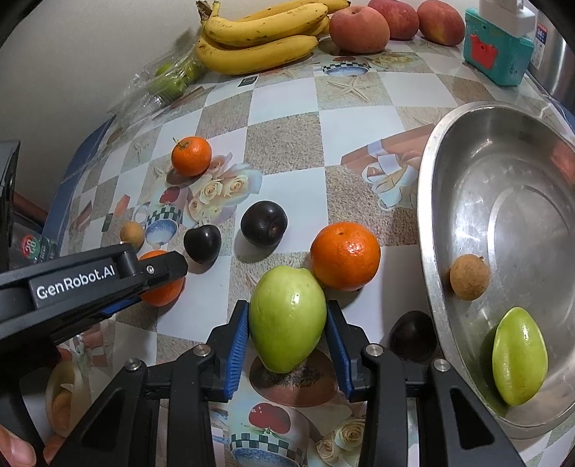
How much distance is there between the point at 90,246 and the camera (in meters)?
0.226

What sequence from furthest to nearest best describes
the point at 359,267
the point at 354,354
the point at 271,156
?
the point at 271,156, the point at 359,267, the point at 354,354

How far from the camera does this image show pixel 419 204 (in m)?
0.100

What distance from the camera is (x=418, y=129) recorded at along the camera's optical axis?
5.92 inches

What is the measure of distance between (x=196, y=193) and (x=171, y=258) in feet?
0.237

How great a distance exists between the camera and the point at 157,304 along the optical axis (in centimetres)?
14.0

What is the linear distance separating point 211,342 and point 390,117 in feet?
0.642

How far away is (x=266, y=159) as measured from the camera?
180 millimetres

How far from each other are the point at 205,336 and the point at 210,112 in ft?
0.758

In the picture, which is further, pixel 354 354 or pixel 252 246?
pixel 252 246

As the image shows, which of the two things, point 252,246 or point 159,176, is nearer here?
point 252,246

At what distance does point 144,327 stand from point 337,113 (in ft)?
0.800

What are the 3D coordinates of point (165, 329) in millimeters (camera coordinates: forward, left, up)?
(151, 94, -73)

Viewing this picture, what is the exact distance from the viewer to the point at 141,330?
0.516 feet

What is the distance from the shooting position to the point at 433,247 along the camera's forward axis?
0.299ft

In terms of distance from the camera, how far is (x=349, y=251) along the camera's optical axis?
0.106m

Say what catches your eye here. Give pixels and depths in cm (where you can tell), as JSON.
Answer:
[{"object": "steel bowl", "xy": [464, 146], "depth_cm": 12.0}, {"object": "brown longan", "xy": [469, 276], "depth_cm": 8.9}, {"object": "teal gadget", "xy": [498, 52]}, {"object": "green fruit", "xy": [286, 321], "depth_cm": 9.7}]

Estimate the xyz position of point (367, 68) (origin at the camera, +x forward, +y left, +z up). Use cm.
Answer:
(19.2, -8.5, 17.7)
